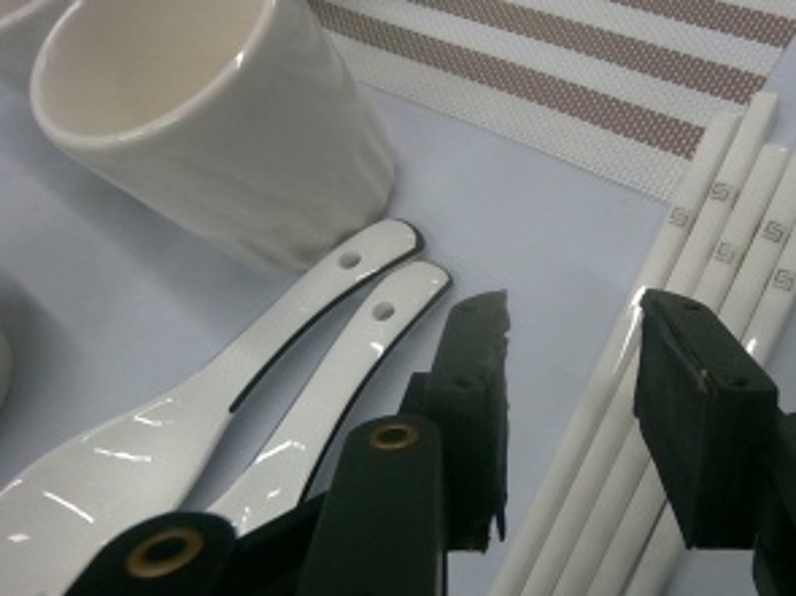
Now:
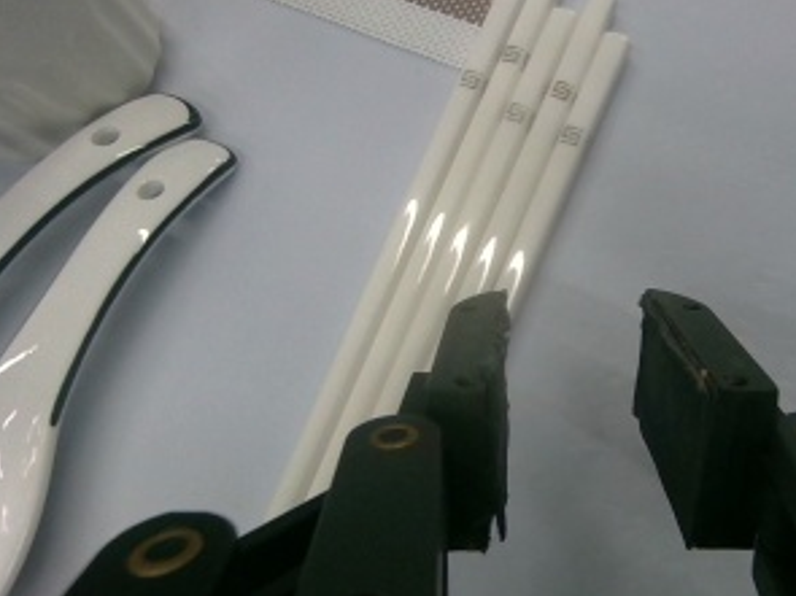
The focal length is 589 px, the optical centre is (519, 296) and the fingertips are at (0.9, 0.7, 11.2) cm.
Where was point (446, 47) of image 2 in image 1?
[652, 179]
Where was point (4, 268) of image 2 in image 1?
[266, 372]
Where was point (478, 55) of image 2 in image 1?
[686, 191]
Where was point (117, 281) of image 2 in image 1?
[356, 390]
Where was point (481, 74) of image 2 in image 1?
[690, 211]
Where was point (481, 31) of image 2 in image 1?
[689, 164]
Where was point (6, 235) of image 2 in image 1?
[271, 343]
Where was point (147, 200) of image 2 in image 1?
[380, 321]
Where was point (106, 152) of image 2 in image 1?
[349, 275]
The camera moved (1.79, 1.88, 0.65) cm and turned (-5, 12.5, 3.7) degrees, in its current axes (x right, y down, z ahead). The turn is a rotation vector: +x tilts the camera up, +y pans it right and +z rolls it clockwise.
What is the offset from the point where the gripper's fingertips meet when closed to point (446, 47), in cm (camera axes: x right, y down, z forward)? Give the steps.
Match in image 1: (652, 179)
Lens distortion: small
With the camera's turn undone = (652, 179) rotated by (5, -12.5, -3.7) degrees = (513, 124)
Parallax in y = 124 - 47 = 77 px
Pixels from centre = 124 - 296 = -172 px
Depth = (focal length * move down - pixels from centre * move ahead) / parallax = (589 * 1.88 - (-172) * 0.65) / 77 = (1107.32 - (-111.8)) / 77 = 1219.12 / 77 = 15.8 cm
Right of the camera = (x - centre x) * depth / focal length = (446 - 519) * 15.8 / 589 = -2.0 cm
Down from the camera = (y - centre y) * depth / focal length = (47 - 296) * 15.8 / 589 = -6.7 cm
From the fingertips = (right, down, depth) - fingertips = (-2.0, -6.7, 15.8) - (0.9, 0.7, 11.2) = (-2.9, -7.4, 4.6) cm
If I closed now, would that point be between the fingertips? no
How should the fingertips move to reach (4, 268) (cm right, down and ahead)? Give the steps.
Match in image 1: (266, 372)
Lens distortion: small
With the camera's turn undone = (266, 372) rotated by (5, -12.5, -3.7) degrees = (103, 349)
Parallax in x = 103 - 4 = 99 px
Pixels from centre = 103 - 519 = -416 px
Depth = (focal length * move right - pixels from centre * move ahead) / parallax = (589 * 1.79 - (-416) * 0.65) / 99 = (1054.31 - (-270.4)) / 99 = 1324.71 / 99 = 13.4 cm
Right of the camera: about -11.9 cm
Down from the camera: about -0.7 cm
From the fingertips = (right, down, depth) - fingertips = (-11.9, -0.7, 13.4) - (0.9, 0.7, 11.2) = (-12.8, -1.4, 2.2) cm
If I closed now, would that point be between the fingertips? no
